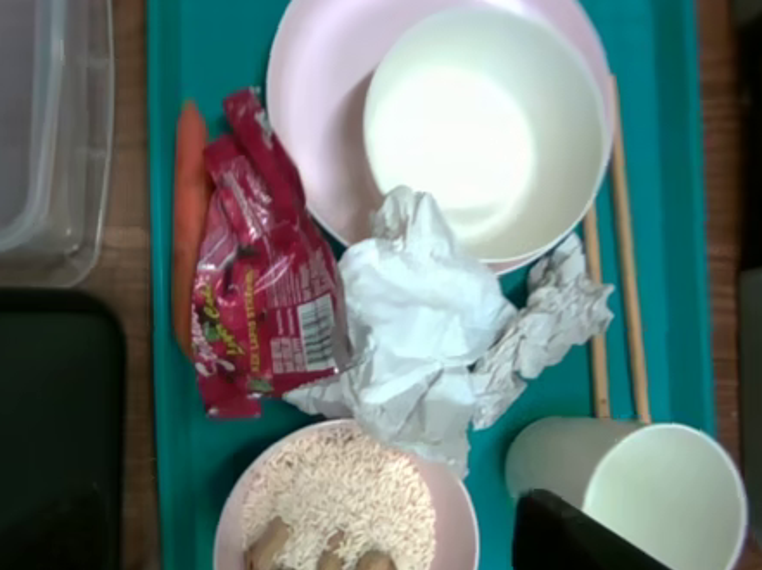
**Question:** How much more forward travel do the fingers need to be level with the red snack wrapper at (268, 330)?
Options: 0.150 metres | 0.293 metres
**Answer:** 0.150 metres

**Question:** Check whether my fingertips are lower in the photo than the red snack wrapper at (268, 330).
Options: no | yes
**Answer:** yes

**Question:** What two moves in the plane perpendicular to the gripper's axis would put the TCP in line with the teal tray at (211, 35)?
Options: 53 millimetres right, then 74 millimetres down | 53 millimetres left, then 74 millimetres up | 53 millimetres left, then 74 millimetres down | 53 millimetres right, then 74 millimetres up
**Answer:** 53 millimetres left, then 74 millimetres up

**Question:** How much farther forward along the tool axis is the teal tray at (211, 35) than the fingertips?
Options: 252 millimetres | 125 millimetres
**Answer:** 252 millimetres

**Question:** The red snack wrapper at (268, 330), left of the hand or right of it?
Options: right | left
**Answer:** left

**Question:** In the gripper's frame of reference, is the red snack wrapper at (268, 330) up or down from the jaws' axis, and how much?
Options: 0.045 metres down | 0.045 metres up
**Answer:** 0.045 metres down

